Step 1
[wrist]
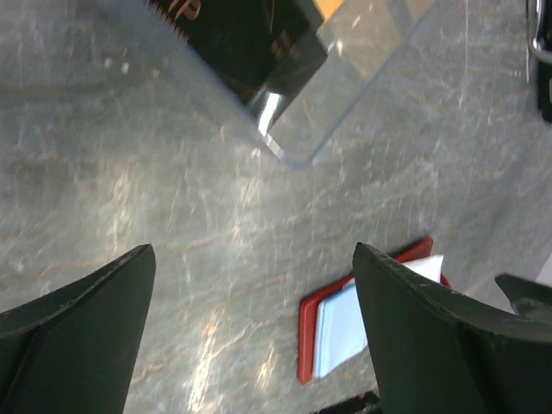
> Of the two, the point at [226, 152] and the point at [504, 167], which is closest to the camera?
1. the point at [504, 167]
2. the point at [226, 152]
2
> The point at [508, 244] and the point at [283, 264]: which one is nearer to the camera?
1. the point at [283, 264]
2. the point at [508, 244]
1
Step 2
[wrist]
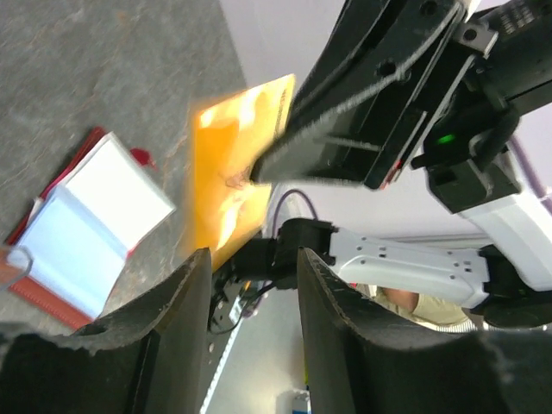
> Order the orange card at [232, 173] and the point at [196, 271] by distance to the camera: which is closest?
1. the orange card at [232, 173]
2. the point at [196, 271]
2
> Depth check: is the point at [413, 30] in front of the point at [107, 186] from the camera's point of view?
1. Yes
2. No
1
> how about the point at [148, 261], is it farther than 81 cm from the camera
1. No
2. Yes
1
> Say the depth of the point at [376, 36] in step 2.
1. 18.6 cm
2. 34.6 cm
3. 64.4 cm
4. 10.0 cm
1
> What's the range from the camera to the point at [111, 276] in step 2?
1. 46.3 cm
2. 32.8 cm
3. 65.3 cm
2
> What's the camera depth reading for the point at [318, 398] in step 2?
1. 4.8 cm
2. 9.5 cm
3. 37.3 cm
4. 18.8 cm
2
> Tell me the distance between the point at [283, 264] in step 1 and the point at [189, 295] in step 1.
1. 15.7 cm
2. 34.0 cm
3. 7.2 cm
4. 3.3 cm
3
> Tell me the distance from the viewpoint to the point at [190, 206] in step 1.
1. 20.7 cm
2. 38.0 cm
1
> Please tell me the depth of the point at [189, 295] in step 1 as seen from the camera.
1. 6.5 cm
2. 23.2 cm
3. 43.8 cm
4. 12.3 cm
2
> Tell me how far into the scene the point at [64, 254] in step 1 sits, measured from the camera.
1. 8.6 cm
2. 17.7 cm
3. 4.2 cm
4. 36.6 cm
2
